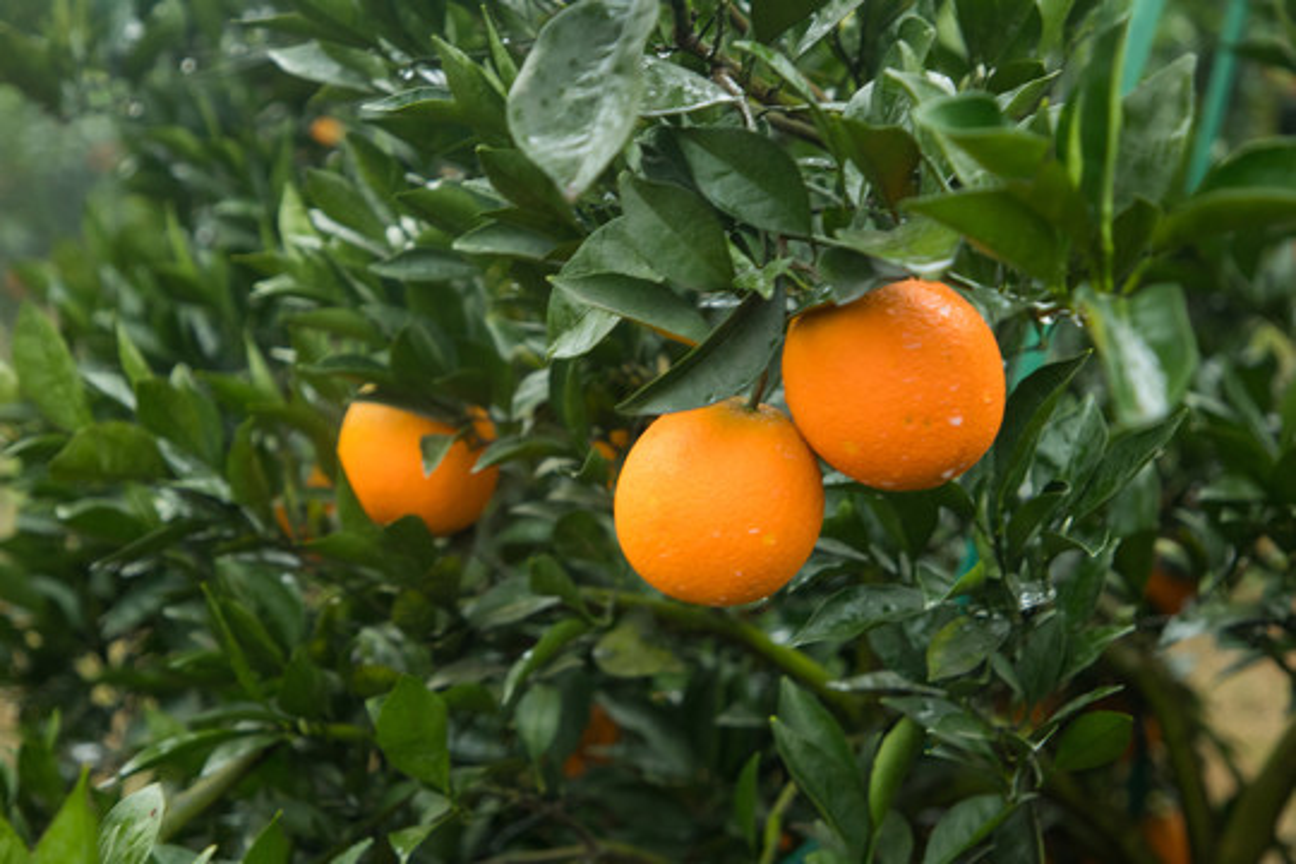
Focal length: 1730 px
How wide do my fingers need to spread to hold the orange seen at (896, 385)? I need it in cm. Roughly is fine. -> Approximately 7cm.
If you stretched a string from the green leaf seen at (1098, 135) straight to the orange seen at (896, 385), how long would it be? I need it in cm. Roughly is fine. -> About 11cm.
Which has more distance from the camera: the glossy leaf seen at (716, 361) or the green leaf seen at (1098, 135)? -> Probably the glossy leaf.
